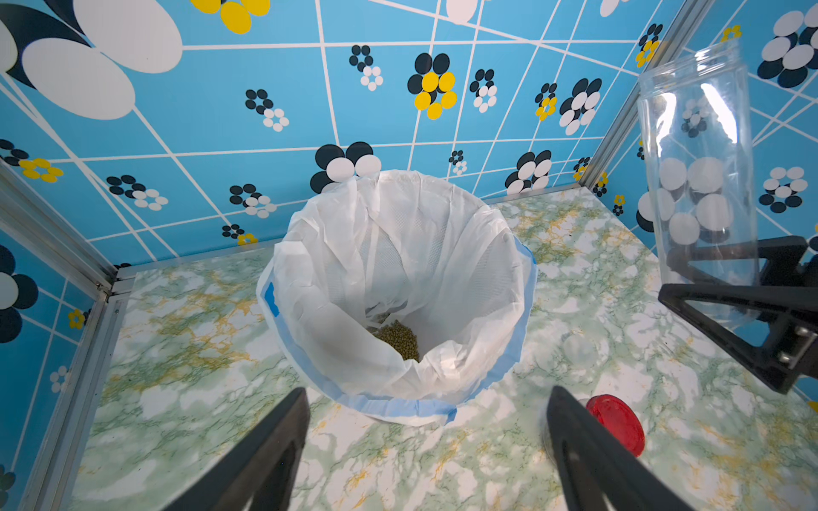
What depth would a depth sensor at the camera report for the white-bagged bin at (310, 287)?
Answer: 24.8 centimeters
Need the left-right offset of the white-bagged bin at (310, 287) wrt the fingertips.
Answer: 9.7 centimeters left
